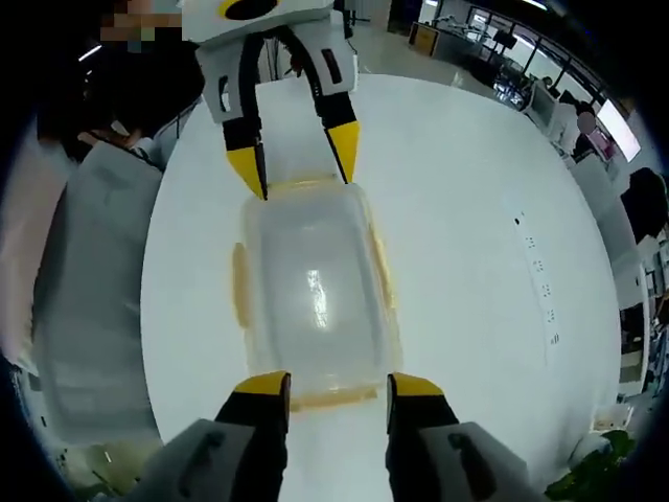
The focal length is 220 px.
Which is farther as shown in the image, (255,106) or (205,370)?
(205,370)

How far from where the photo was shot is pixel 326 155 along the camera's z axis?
0.290 metres

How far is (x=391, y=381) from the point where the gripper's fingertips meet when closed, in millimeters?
33

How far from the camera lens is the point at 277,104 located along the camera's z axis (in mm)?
344

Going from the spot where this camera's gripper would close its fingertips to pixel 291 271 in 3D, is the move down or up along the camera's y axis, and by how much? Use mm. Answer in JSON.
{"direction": "up", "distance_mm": 51}

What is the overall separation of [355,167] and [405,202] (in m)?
0.084

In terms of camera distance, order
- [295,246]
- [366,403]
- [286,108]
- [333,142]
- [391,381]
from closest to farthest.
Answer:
1. [391,381]
2. [333,142]
3. [366,403]
4. [295,246]
5. [286,108]

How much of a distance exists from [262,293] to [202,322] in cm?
8.2

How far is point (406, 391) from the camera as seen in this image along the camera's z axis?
0.282ft

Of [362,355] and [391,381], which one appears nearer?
[391,381]

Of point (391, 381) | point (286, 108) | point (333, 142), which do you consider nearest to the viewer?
point (391, 381)

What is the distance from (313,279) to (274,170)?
0.167 meters

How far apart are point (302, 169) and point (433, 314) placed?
0.247 meters

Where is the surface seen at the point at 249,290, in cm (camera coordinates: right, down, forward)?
(-9.4, 2.4, 22.5)

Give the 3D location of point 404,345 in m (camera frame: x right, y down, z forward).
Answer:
(0.070, 0.081, 0.212)

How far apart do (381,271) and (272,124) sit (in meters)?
0.313

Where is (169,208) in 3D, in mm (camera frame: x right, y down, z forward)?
(-256, -91, 260)

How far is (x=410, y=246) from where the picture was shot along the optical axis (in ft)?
0.812

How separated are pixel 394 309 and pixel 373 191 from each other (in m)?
0.150

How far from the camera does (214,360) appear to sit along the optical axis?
7.80 inches

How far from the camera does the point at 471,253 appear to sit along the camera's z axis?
24.8cm

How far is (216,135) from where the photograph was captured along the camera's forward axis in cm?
31.3

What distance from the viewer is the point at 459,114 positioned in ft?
1.211

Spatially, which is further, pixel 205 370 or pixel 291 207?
pixel 291 207

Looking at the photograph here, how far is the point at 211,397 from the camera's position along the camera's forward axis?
7.22 inches

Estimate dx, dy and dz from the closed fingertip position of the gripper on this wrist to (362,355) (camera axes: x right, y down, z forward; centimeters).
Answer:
(1.5, 3.2, 8.0)

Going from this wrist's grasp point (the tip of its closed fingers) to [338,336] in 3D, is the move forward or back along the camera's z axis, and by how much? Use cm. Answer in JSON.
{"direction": "forward", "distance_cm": 8.6}
